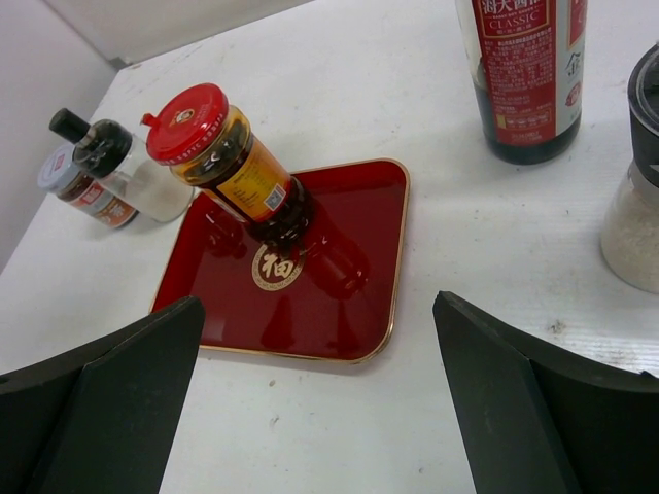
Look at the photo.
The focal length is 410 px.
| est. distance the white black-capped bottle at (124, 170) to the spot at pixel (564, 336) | 39.7 cm |
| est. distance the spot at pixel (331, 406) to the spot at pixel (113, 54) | 82.8 cm |
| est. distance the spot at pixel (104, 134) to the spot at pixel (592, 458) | 43.4 cm |
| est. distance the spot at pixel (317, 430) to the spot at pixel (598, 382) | 24.0 cm |
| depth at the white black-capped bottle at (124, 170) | 39.4 cm |
